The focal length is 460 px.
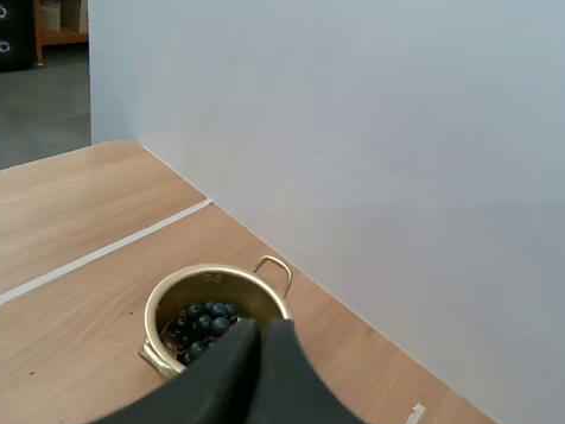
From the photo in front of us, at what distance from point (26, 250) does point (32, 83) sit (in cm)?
194.6

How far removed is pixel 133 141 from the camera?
0.86 meters

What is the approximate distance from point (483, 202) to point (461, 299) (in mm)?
135

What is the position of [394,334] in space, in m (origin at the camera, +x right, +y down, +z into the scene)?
(0.159, 0.173, 0.640)

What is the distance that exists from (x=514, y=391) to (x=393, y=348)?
163mm

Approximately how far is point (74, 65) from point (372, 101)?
2.36 meters

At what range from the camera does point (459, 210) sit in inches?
20.05

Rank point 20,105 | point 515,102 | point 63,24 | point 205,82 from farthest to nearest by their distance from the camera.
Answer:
point 63,24 → point 20,105 → point 205,82 → point 515,102

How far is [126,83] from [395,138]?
0.51 metres

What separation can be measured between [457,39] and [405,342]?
0.40 metres

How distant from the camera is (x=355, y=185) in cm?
58.9

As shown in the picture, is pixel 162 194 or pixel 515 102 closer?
pixel 515 102

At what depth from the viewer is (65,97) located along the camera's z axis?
87.30 inches

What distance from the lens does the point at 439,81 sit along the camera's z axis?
469mm

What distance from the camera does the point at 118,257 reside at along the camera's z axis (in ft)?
2.11

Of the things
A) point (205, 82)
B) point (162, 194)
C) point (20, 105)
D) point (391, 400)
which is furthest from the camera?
point (20, 105)

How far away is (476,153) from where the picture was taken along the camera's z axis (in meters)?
0.47

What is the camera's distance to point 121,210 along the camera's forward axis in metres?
0.71

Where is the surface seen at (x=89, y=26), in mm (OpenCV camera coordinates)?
(-331, -319, 813)

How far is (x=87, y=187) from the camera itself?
734 mm

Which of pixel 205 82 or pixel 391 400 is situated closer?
pixel 391 400

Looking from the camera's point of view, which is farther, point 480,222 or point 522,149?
point 480,222

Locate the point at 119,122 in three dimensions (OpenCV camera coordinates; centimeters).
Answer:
(-29.9, -16.4, 87.0)
